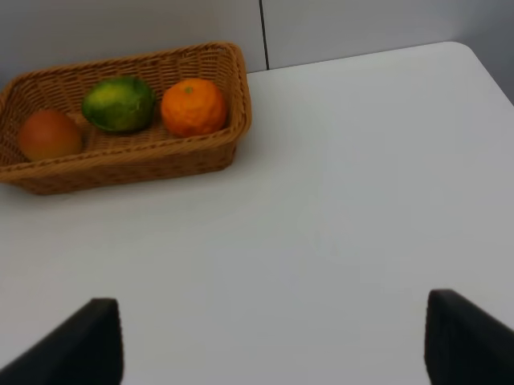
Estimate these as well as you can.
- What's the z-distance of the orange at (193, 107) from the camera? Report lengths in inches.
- I'd estimate 22.0 in.
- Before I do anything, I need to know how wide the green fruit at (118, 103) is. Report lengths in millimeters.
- Approximately 84 mm.
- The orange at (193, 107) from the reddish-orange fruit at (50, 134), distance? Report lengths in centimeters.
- Best guess: 16.0 cm.
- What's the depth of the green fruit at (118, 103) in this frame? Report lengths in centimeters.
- Its depth is about 56.4 cm.
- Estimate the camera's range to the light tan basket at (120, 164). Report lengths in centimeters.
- Depth: 51.3 cm.
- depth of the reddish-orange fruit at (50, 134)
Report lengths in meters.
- Close to 0.540 m.
